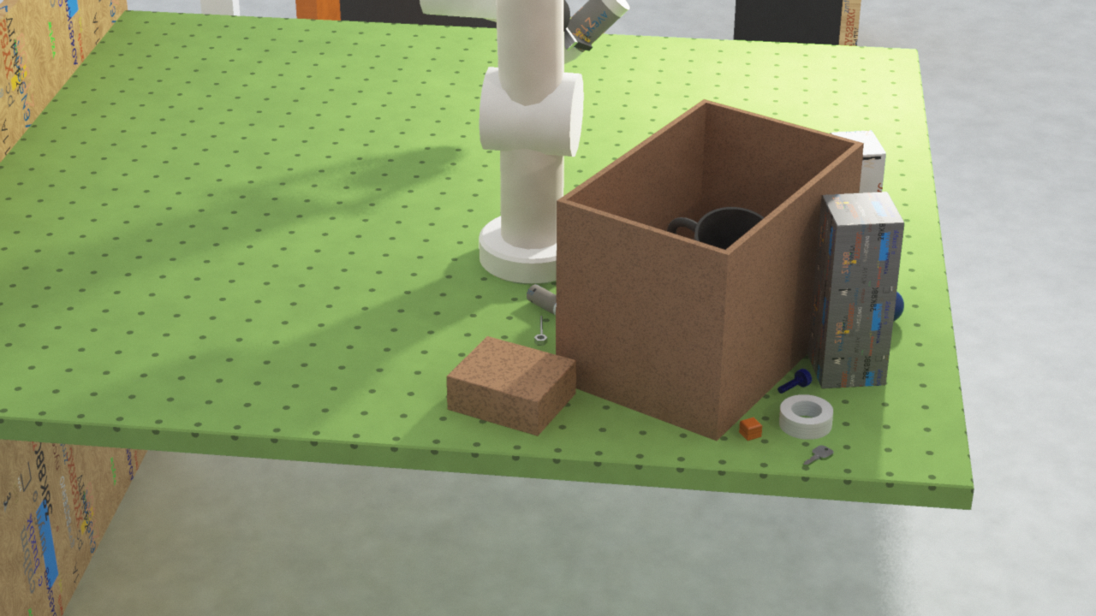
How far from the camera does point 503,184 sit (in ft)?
7.165

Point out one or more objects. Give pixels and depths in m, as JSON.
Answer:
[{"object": "bolt", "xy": [799, 380], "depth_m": 2.006}]

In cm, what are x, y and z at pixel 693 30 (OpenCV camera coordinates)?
(37.1, -70.6, 475.9)

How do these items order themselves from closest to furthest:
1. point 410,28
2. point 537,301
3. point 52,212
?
1. point 537,301
2. point 52,212
3. point 410,28

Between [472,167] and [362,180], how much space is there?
0.478 feet

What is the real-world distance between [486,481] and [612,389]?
3.793ft

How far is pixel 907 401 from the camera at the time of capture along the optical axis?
1.993m

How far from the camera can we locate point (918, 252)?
7.449ft

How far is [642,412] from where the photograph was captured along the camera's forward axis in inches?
77.64

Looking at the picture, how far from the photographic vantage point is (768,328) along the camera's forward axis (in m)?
1.957

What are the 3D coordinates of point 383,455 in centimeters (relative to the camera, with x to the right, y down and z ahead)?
(-17.0, 15.2, 192.9)

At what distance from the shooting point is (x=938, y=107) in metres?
4.370

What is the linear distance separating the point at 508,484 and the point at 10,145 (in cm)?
102.1

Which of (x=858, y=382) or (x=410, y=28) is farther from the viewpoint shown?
(x=410, y=28)

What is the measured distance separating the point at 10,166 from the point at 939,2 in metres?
3.083

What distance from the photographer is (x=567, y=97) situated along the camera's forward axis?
2099mm

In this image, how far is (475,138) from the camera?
8.322ft

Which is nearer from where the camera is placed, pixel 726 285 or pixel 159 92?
pixel 726 285
